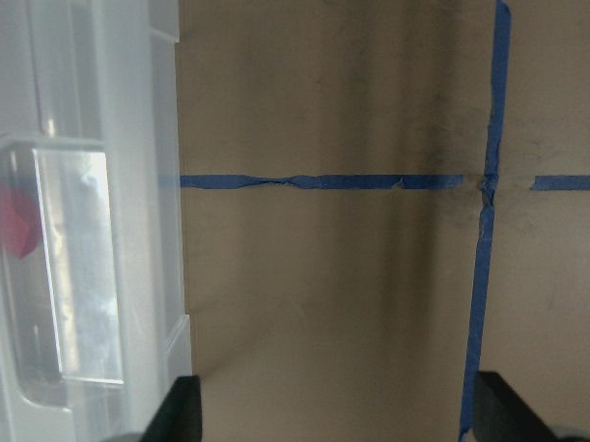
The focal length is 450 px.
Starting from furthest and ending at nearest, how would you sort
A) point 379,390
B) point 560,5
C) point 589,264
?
point 379,390 > point 589,264 > point 560,5

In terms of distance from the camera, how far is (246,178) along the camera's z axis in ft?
1.022

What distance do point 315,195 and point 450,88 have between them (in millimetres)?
112

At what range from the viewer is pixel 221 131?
305mm

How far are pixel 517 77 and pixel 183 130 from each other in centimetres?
22.1

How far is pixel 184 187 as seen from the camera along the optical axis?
0.316 m

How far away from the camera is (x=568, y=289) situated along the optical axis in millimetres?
310

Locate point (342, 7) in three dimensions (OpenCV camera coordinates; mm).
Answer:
(30, -135, 280)

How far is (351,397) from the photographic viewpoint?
1.135 ft

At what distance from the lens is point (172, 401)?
127 mm

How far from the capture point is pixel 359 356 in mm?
337

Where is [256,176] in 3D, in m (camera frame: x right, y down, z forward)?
(-0.027, -0.031, 0.311)

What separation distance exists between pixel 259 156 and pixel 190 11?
0.102m

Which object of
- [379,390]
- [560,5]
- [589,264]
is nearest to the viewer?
[560,5]

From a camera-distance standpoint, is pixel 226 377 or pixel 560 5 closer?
pixel 560 5

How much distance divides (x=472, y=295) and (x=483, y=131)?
0.116 metres

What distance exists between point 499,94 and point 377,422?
0.846 ft

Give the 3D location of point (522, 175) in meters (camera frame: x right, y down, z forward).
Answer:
(0.152, -0.031, 0.295)

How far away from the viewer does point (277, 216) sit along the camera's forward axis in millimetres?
316

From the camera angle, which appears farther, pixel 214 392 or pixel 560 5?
pixel 214 392

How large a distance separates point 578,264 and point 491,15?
17.8 centimetres

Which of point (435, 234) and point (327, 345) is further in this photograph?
point (327, 345)

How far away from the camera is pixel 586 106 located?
11.05 inches
